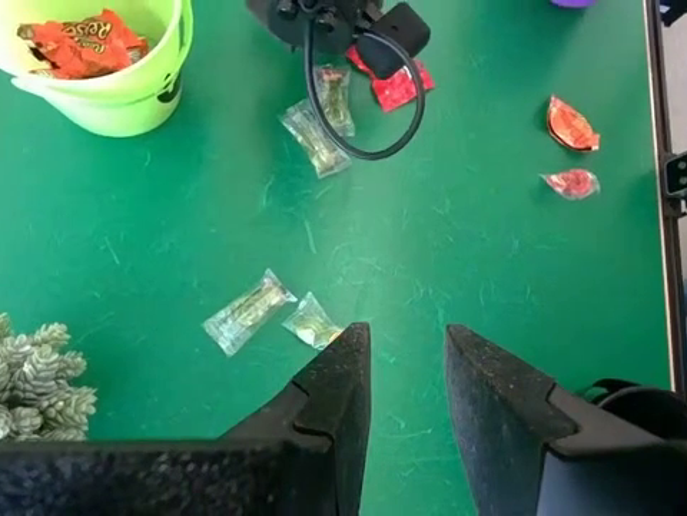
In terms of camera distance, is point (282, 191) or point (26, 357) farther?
point (282, 191)

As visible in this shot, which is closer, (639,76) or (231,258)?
(231,258)

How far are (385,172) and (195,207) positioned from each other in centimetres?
18.6

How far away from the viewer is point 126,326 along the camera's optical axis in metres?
0.401

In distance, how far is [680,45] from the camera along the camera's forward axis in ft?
5.418

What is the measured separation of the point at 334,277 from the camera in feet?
1.438

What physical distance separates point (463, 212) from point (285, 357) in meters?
0.228

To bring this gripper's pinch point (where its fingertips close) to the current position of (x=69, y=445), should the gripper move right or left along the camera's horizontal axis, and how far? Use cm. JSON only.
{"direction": "left", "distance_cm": 3.7}

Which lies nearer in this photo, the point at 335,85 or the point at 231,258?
the point at 231,258

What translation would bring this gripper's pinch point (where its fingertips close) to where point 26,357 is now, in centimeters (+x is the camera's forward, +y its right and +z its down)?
(18.9, -21.4, 4.2)

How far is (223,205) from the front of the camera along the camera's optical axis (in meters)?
0.435

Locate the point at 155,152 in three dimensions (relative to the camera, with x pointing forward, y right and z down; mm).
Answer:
(435, -172, -97)

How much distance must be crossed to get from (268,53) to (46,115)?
0.210m

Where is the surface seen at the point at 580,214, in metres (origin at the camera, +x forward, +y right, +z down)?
(0.496, 0.261, -0.048)

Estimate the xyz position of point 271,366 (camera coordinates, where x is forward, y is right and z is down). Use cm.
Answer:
(41.3, -6.3, 9.6)

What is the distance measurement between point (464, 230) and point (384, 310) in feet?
0.391

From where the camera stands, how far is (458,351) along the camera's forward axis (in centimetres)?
9.1

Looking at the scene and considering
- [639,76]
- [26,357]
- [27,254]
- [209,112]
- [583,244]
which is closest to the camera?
[26,357]

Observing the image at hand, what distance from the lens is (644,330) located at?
0.482 metres

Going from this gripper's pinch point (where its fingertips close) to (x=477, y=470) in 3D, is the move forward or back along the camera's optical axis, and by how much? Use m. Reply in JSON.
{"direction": "back", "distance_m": 0.026}

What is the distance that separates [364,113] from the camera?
18.75 inches

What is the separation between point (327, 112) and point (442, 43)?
0.163m

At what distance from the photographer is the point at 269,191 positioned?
44.5 cm

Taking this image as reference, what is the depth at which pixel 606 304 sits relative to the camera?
0.480 m

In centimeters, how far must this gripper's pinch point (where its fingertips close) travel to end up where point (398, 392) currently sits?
33.7

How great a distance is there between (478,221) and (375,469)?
0.854 feet

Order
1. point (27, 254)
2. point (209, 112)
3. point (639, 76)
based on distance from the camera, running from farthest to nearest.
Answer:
1. point (639, 76)
2. point (209, 112)
3. point (27, 254)
